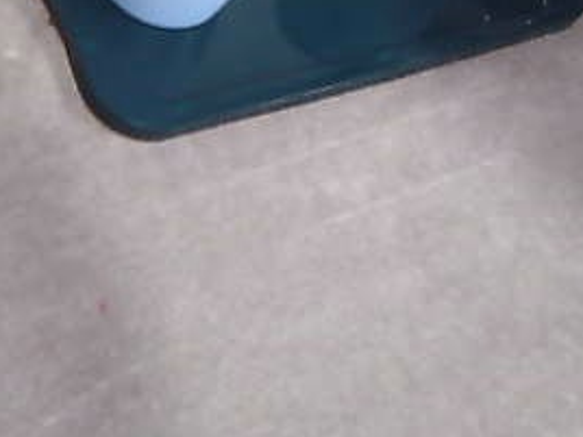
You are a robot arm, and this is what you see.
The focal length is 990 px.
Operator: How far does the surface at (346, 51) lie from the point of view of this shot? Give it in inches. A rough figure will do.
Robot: Approximately 16 inches.
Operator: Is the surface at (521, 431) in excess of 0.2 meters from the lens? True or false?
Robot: true
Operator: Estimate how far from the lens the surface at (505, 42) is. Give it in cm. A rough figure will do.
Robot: Around 45 centimeters.
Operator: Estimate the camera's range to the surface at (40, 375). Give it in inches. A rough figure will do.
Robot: Maybe 12 inches.
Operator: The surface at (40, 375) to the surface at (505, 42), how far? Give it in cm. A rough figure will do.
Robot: Somewhere around 26 centimeters.
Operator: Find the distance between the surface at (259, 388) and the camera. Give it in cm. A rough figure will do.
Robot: The surface at (259, 388) sits about 34 centimeters away.
